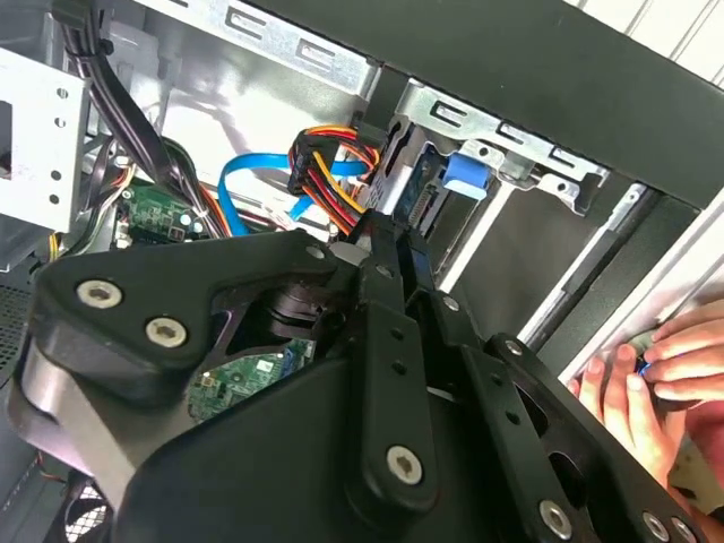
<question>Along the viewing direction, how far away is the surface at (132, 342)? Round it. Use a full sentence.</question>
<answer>From where the picture was taken, the surface at (132, 342) is about 0.06 m away.</answer>
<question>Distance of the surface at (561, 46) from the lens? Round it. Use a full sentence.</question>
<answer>The camera is separated from the surface at (561, 46) by 0.14 m.</answer>
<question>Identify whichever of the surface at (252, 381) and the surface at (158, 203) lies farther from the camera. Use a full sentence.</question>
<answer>Of the surface at (252, 381) and the surface at (158, 203), the one sitting further away is the surface at (252, 381).</answer>
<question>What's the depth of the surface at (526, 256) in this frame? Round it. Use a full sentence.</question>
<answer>Seen from the camera, the surface at (526, 256) lies at a depth of 0.25 m.</answer>
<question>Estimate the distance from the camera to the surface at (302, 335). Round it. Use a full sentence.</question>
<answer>Relative to the camera, the surface at (302, 335) sits at a depth of 0.11 m.</answer>
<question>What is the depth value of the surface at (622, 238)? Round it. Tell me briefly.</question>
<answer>The surface at (622, 238) sits 0.17 m from the camera.</answer>
